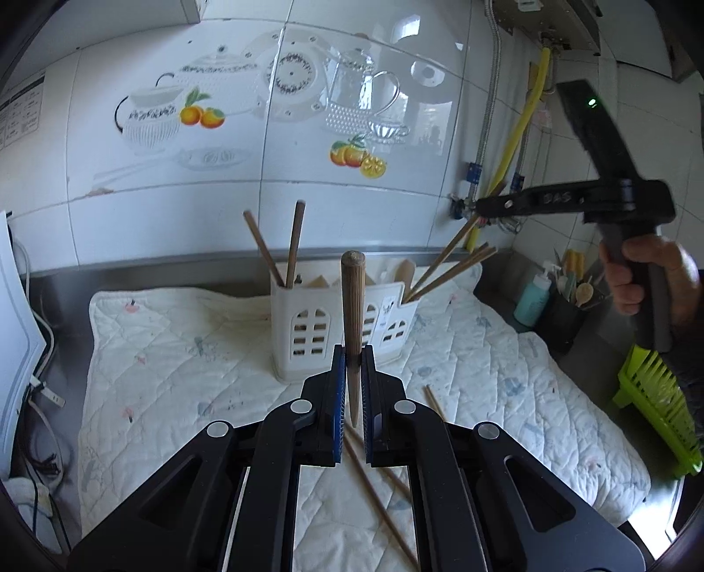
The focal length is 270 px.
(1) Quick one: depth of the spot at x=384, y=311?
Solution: Measured from the camera, the spot at x=384, y=311 is 13.0 in away.
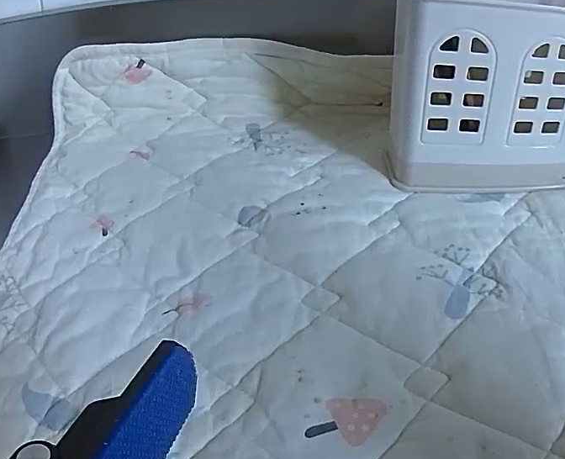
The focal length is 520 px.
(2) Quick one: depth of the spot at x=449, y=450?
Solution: Measured from the camera, the spot at x=449, y=450 is 7.9 in away.
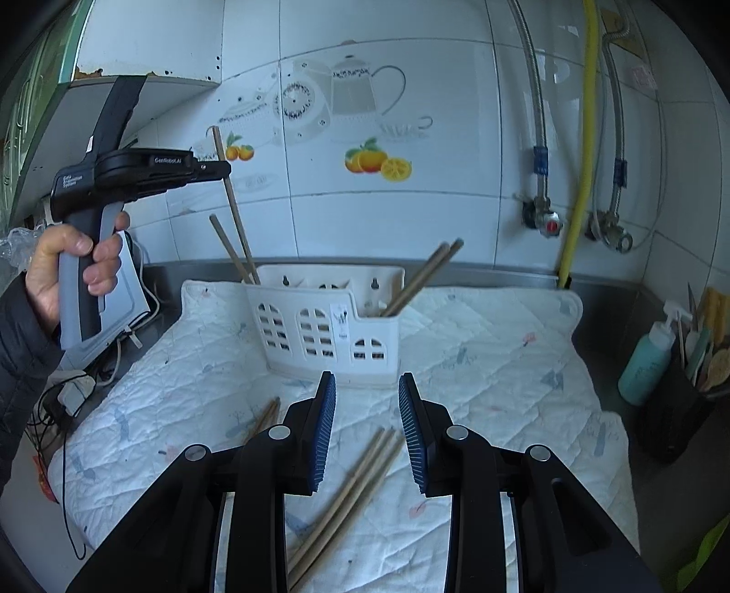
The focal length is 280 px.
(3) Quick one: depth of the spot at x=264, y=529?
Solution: Measured from the camera, the spot at x=264, y=529 is 1.7 in away.
